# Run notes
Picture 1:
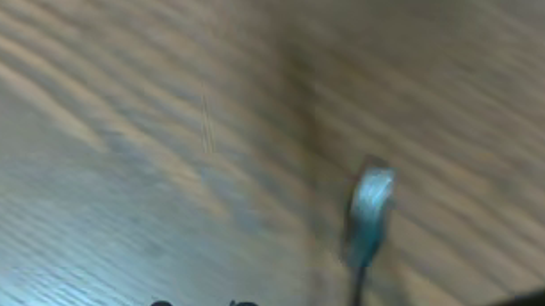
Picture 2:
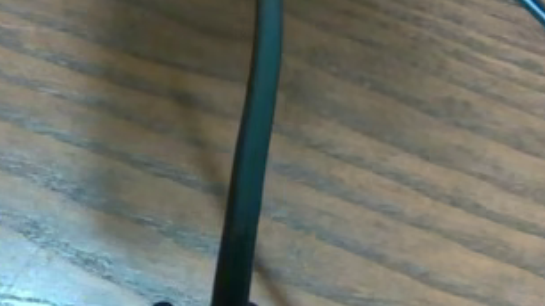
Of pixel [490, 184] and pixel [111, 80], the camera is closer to pixel [111, 80].
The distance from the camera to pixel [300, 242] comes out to 169 mm.
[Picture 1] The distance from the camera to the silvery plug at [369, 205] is 254 mm.
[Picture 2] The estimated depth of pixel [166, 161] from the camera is 159 mm.
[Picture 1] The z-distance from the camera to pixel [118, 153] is 242 mm.
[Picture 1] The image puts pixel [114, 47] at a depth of 245 mm.
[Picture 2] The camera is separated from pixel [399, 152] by 173 mm.
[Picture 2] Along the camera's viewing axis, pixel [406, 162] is 174 mm out.
